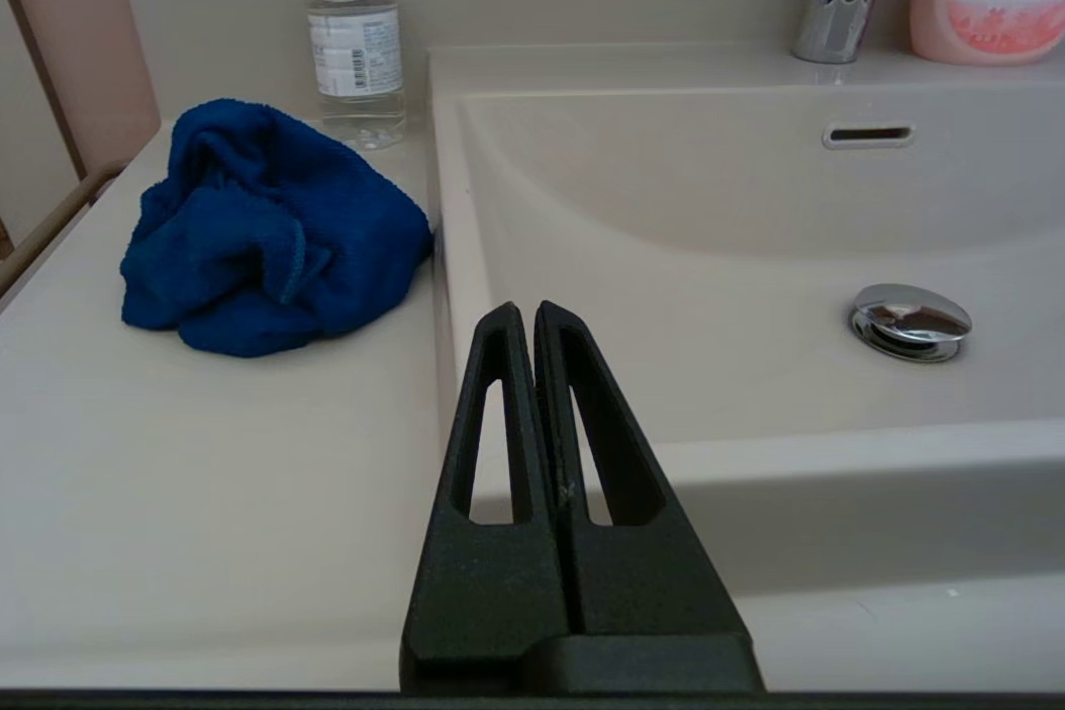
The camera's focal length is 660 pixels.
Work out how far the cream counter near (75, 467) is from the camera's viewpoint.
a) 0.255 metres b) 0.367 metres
a)
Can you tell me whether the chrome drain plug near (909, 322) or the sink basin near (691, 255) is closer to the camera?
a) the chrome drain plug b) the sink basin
a)
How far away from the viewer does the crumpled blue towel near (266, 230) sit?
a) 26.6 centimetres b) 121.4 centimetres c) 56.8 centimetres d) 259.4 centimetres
a)
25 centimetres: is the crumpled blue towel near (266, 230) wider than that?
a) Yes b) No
b)
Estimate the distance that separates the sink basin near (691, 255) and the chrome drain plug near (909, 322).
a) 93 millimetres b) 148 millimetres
b)
